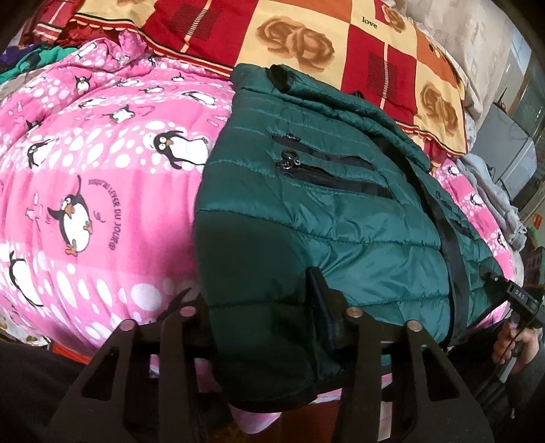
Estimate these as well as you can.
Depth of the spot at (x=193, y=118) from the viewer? 7.5 inches.
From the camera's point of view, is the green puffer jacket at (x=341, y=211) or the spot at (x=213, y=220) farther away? The green puffer jacket at (x=341, y=211).
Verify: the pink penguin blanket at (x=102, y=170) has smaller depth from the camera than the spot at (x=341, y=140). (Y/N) Y.
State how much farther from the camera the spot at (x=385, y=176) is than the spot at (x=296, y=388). 4.6 inches.
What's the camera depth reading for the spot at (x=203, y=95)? 9.8 inches.
